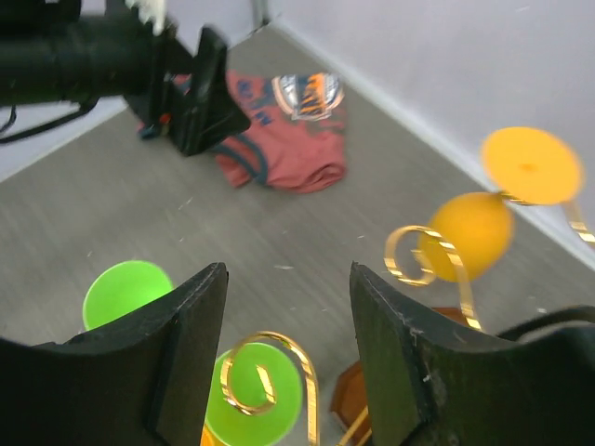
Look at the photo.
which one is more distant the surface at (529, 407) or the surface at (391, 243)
the surface at (391, 243)

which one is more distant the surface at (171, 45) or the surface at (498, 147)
the surface at (498, 147)

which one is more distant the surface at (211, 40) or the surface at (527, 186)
the surface at (527, 186)

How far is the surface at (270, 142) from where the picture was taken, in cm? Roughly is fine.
approximately 58 cm

